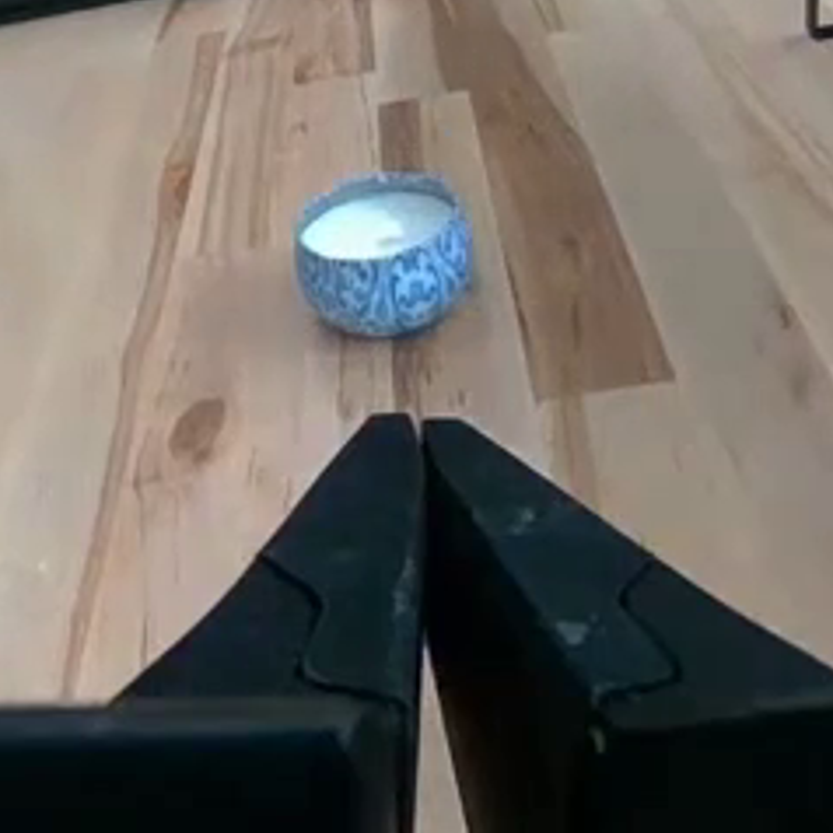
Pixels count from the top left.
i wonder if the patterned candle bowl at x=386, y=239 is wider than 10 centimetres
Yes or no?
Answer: no
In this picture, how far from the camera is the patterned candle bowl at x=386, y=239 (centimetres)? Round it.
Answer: 40
